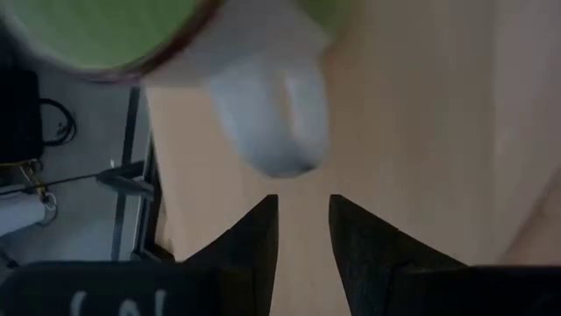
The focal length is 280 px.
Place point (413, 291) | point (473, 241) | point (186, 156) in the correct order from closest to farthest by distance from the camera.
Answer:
point (413, 291)
point (186, 156)
point (473, 241)

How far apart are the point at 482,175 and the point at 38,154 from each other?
85.99 inches

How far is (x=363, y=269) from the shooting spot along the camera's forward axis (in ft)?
0.244

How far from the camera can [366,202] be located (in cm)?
29.2

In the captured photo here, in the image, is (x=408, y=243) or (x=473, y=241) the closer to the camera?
(x=408, y=243)

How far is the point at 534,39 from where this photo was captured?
0.712 feet

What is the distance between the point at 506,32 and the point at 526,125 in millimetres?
76

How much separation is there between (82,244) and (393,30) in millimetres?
2208

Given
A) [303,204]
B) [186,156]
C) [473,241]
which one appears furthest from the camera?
[473,241]

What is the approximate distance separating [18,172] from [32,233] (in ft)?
1.587

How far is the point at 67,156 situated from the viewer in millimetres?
1713

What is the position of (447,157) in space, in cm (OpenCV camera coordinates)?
(14.9, -0.3, 25.5)

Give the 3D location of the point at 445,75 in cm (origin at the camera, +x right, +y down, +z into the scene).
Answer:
(14.1, -7.3, 24.4)

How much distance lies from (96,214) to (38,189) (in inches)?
20.43

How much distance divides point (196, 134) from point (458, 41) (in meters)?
0.225

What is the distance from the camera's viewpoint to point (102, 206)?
1.673 meters

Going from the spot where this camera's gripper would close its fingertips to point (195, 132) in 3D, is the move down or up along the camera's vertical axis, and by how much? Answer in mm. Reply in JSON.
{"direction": "up", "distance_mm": 36}

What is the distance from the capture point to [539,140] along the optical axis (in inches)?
8.97

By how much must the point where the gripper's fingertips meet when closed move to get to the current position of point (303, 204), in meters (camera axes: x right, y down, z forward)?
(0.002, 0.005, 0.049)

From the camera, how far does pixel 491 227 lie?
253 mm

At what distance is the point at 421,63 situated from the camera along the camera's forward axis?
0.816 feet

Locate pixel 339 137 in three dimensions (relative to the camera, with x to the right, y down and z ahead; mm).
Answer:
(58, -24, 289)

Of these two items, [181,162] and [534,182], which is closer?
[181,162]

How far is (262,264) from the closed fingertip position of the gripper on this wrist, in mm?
45

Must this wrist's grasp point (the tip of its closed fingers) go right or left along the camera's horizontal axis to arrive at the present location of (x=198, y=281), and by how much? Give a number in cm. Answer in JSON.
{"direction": "left", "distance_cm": 2.0}

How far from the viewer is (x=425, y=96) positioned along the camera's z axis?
252mm

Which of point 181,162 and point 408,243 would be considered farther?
point 181,162
